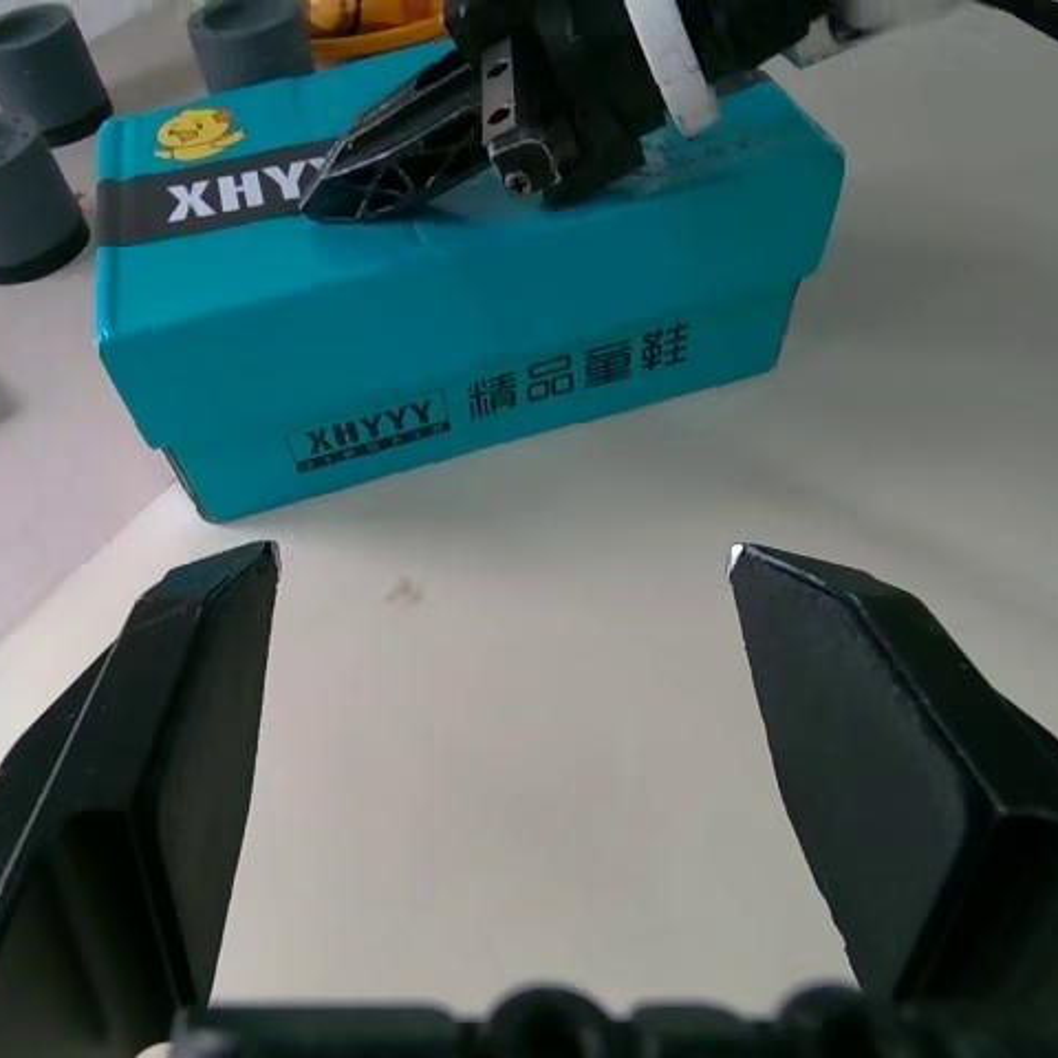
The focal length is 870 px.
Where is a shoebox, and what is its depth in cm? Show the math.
Position in the image: (298, 358)
Edges: (99, 337), (840, 157)
Size in pixels = √((840 - 99)² + (337 - 157)²) = 763 px
Physical size ≈ 22.6 cm
Depth = focal length · physical size / size in pixels = 870 · 22.6 / 763 = 25.8 cm
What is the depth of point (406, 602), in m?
0.284
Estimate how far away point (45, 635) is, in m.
0.294
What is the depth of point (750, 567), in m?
0.100
